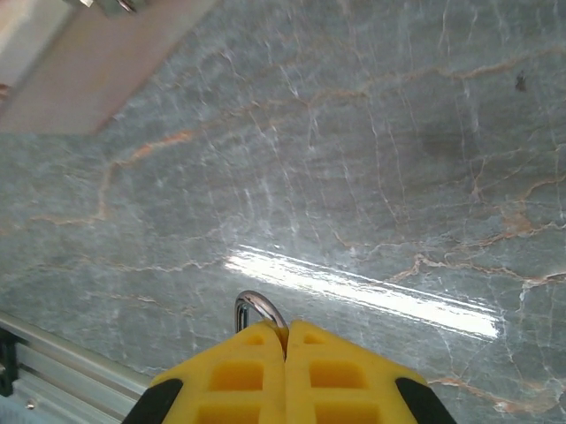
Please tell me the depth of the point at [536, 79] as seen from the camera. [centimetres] 14.4 centimetres.
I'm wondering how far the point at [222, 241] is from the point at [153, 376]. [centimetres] 13.7 centimetres.
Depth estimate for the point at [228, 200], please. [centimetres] 21.5 centimetres.
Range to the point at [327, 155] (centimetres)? 18.5 centimetres.
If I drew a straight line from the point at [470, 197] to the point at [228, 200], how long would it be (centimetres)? 13.3 centimetres.
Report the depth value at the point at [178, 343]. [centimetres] 25.3 centimetres.
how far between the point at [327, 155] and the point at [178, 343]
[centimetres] 17.7 centimetres.
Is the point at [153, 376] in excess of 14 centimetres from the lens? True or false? True.
